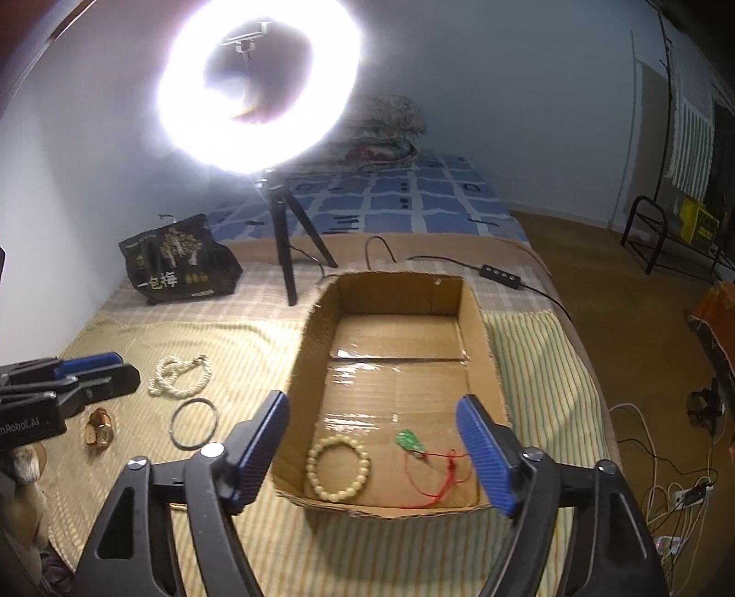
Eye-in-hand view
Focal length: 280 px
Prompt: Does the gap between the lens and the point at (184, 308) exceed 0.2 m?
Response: yes

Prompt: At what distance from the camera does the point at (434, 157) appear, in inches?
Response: roughly 48.0 in

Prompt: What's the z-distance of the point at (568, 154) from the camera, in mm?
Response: roughly 1167 mm

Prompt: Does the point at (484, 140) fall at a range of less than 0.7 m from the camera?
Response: no

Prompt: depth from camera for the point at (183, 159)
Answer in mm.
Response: roughly 693 mm

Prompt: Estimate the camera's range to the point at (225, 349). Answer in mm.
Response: roughly 353 mm

